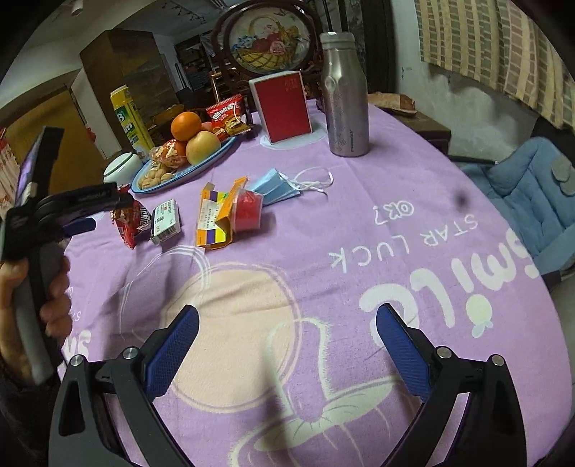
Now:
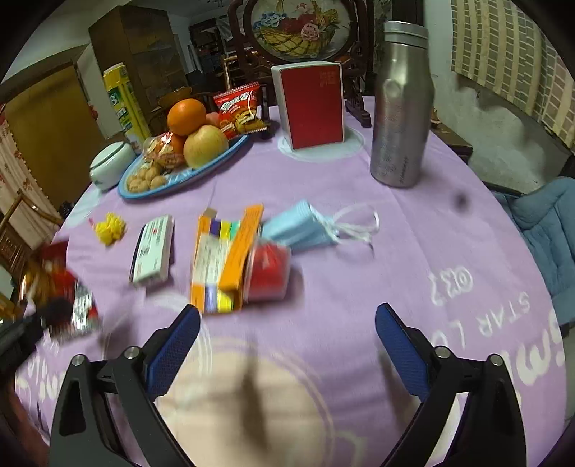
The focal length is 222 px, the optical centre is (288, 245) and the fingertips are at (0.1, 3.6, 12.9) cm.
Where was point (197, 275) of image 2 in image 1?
[201, 225]
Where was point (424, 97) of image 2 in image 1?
[357, 85]
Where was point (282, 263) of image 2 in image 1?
[257, 203]
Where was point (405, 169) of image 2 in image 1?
[353, 141]
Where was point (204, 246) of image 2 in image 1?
[206, 207]
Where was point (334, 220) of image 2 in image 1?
[296, 179]
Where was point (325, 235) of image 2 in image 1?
[290, 189]
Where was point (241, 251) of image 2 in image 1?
[230, 200]
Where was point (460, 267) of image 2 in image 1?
[402, 200]
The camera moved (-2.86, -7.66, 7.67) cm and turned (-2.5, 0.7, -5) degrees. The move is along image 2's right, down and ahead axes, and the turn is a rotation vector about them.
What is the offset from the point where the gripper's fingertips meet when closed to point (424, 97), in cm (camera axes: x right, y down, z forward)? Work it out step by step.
Match in image 1: (357, 85)
Lens distortion: too large to triangulate
Depth ≈ 16.4 cm
Right of the camera ≈ 14.5 cm
Down from the camera ≈ -15.8 cm
From the fingertips = (right, down, depth) − fingertips = (14.5, -15.8, 16.4) − (0.1, 3.6, 12.9) = (14.4, -19.4, 3.5) cm
Between the fingers? no
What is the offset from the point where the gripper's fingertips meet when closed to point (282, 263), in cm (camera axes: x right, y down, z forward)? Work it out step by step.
Match in image 1: (257, 203)
Lens distortion: small
With the camera's turn undone = (257, 203) rotated by (2.5, -0.7, 5) degrees = (258, 190)
Disparity in y = 190 − 263 = -73 px
Pixels from centre = 190 − 245 = -55 px
Depth = (focal length × move down − pixels from centre × move ahead) ÷ disparity = (222 × (-7.66) − (-55) × 7.67) ÷ (-73) = (-1700.52 − (-421.85)) ÷ (-73) = -1278.67 ÷ (-73) = 17.5 cm
Right of the camera = (x − centre x) × depth ÷ focal length = (282 − 288) × 17.5 ÷ 222 = -0.5 cm
Down from the camera = (y − centre y) × depth ÷ focal length = (263 − 245) × 17.5 ÷ 222 = 1.4 cm
From the fingertips = (right, down, depth) − fingertips = (-0.5, 1.4, 17.5) − (0.1, 3.6, 12.9) = (-0.6, -2.2, 4.6) cm
Between the fingers? no
